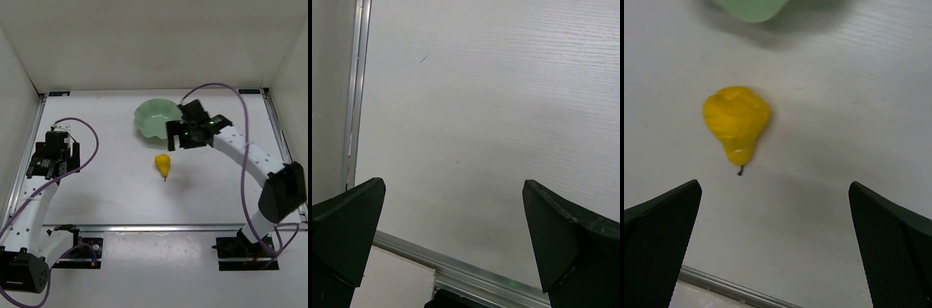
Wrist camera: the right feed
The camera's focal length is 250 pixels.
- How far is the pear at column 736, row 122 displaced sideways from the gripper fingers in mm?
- left: 36 mm
